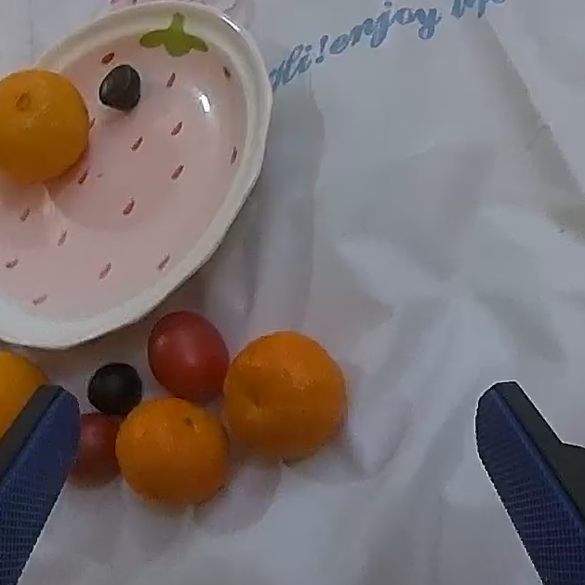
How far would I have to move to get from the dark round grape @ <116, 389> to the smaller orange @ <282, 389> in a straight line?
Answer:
8.4 cm
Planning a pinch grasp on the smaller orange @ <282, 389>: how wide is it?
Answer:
4.2 cm
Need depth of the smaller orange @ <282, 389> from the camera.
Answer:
18.5 cm
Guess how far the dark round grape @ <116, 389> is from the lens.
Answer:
23.0 cm
